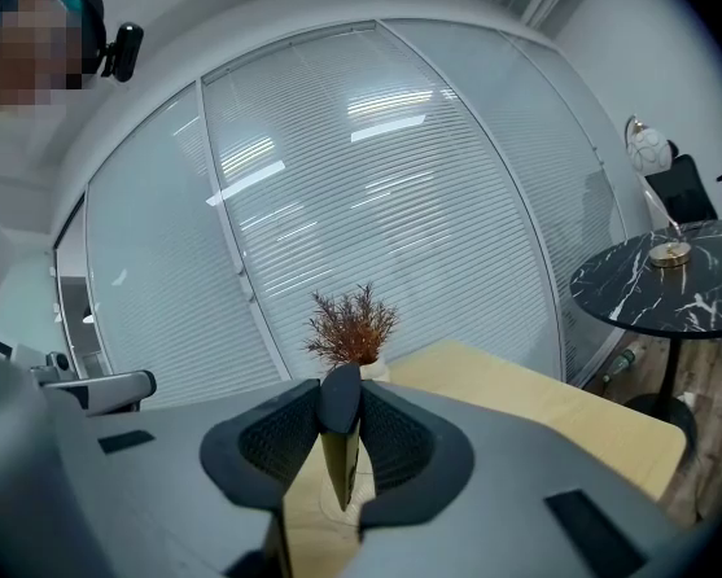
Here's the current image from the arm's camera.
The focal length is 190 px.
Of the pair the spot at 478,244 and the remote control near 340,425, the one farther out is the spot at 478,244.
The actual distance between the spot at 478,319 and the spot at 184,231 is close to 1.16 m.
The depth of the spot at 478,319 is 0.64 m.
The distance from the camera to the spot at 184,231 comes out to 0.57 m.
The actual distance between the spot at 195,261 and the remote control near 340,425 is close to 0.80 m.
